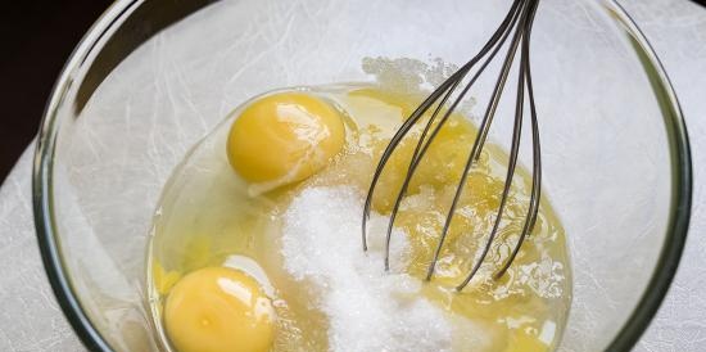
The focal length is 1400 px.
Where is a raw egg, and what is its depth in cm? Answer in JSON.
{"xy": [284, 138], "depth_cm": 45.3}
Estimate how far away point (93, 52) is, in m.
0.43
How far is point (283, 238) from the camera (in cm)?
45.2
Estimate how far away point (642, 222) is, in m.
0.43
